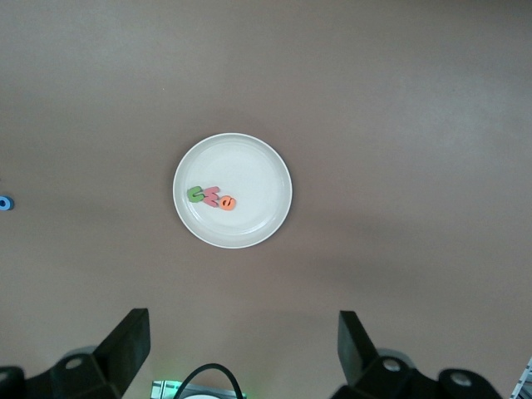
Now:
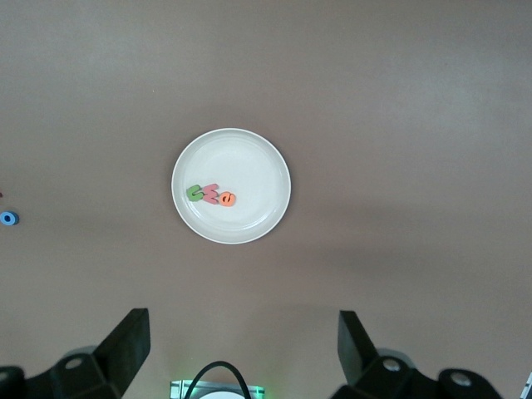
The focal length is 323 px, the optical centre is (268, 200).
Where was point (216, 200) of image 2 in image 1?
[216, 203]
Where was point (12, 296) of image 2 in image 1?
[0, 282]
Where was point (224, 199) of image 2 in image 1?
[225, 202]
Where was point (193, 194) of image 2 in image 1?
[193, 195]
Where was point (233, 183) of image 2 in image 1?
[235, 187]
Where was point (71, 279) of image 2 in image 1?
[61, 270]
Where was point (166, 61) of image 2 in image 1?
[179, 61]
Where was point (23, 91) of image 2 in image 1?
[32, 77]
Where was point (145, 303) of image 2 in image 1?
[134, 300]
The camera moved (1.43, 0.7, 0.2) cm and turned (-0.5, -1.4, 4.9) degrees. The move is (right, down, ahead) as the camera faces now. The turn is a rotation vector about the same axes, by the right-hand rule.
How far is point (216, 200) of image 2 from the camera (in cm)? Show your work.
Same point in image 1: (216, 203)
Lens distortion: small
Without the rotation = (216, 203) rotated by (0.5, 1.4, -4.9) degrees = (224, 204)
Parallax in x = 224 - 216 = 8 px, too small to triangulate
Depth by eye ≈ 56.2 cm
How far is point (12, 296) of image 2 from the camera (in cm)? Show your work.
Same point in image 1: (0, 282)
Lens distortion: small
Without the rotation = (0, 282) rotated by (0.5, 1.4, -4.9) degrees = (21, 299)
Parallax in x = 21 - 12 = 9 px, too small to triangulate
Depth by eye ≈ 60.0 cm
